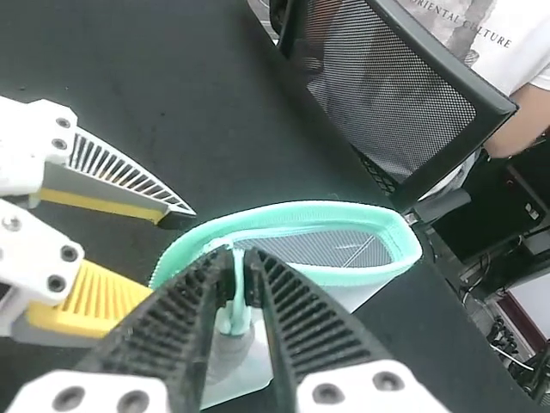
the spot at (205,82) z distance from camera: 0.485m
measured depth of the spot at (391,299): 0.431m
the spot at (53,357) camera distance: 0.275m
